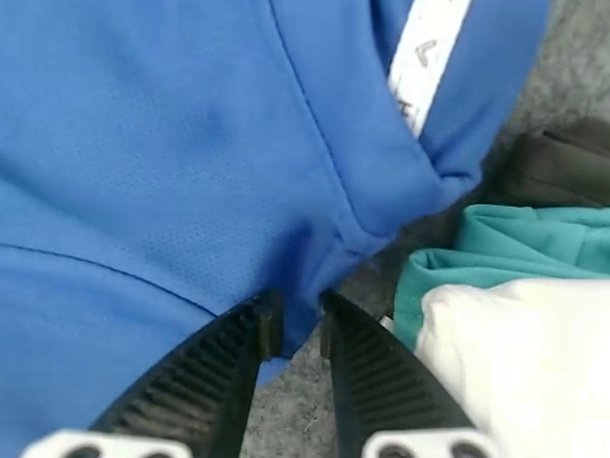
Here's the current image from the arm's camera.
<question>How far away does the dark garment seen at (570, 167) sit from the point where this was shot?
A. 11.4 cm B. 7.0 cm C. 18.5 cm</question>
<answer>A</answer>
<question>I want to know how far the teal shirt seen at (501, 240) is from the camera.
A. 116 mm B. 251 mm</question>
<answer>A</answer>
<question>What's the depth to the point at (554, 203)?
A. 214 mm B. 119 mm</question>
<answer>B</answer>
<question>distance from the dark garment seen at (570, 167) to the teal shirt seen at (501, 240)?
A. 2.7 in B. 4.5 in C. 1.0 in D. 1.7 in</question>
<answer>C</answer>
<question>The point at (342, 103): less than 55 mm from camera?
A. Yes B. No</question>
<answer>B</answer>
